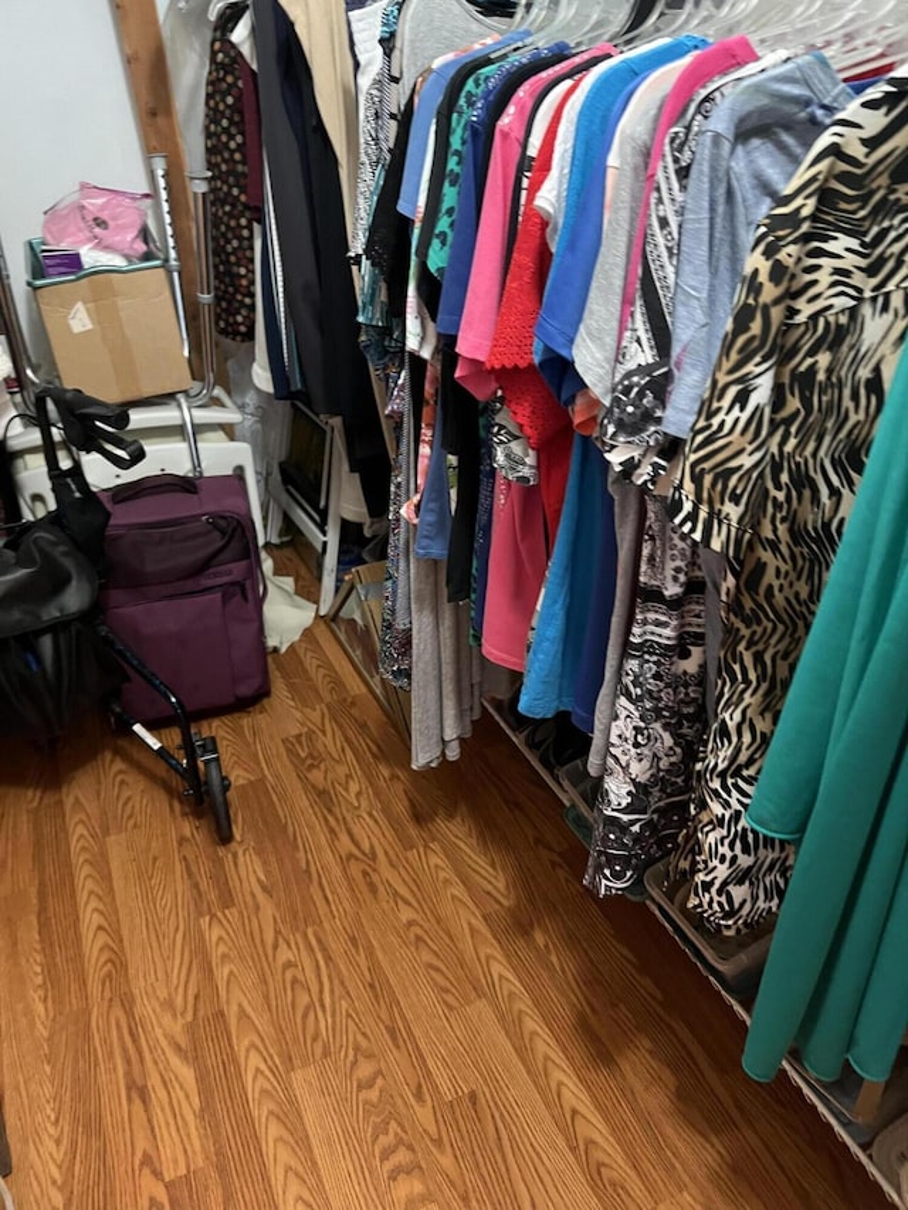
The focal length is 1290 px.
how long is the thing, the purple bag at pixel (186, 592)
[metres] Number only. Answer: 0.5
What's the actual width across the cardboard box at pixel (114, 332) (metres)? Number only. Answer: 0.3
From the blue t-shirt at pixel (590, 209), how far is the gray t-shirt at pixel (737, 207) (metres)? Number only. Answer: 0.2
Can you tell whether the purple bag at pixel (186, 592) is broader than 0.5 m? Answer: no
